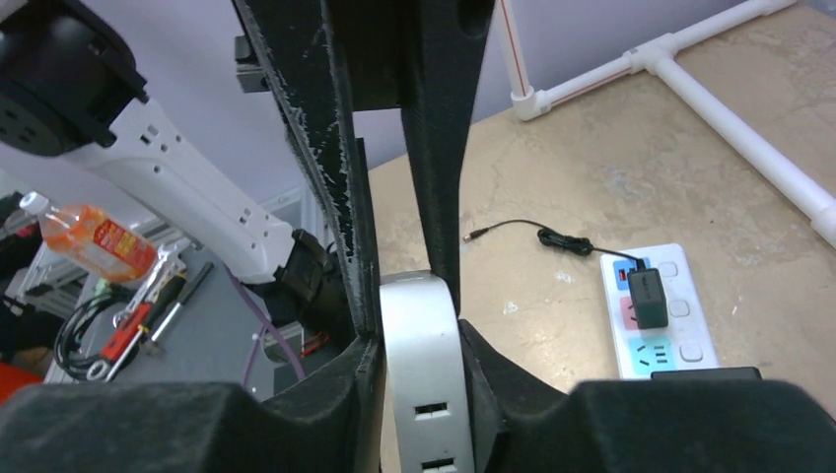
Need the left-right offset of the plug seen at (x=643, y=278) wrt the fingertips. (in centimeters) 18.9 right
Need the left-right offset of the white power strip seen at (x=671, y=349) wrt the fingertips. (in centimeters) 21.7 right
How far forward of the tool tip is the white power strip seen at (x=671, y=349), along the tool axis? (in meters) 0.104
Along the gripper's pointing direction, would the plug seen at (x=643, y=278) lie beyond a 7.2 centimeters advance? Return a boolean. true
